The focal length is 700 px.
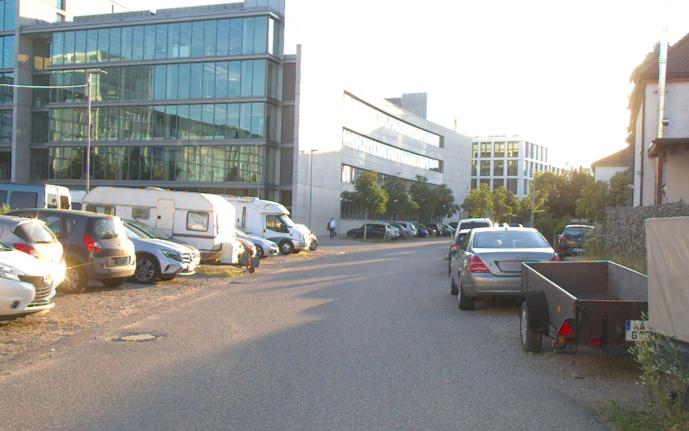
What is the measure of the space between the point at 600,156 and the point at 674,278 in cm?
4845

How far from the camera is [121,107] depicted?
6434 centimetres

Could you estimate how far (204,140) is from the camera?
200ft

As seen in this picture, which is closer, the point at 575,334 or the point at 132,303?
the point at 575,334

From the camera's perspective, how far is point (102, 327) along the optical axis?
33.9 ft

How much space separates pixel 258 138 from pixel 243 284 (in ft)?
137

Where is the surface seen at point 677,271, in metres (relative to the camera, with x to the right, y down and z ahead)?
(2.51, 0.40, 5.25)

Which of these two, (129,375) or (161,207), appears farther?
(161,207)

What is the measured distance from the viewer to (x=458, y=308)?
43.3ft

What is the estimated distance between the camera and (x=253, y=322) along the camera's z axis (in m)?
11.1

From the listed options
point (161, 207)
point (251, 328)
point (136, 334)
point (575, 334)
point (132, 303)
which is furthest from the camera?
point (161, 207)

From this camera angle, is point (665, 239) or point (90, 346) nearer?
point (665, 239)

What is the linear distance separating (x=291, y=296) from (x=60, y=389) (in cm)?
905

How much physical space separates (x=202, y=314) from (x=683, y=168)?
52.3 ft

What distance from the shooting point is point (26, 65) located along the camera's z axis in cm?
6903

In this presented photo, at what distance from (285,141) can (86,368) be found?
53.6 m

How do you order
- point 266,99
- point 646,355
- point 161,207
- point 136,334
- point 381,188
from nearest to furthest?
point 646,355 < point 136,334 < point 161,207 < point 266,99 < point 381,188

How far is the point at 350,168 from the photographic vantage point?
7251 cm

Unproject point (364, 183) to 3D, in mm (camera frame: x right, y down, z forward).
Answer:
(1651, -2510, 58275)

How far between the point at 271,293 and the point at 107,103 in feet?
177

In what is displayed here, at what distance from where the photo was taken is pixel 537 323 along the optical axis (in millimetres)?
8372

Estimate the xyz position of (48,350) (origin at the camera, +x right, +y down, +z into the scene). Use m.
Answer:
(-3.62, 1.57, 8.57)

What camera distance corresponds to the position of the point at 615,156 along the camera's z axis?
50.6 metres
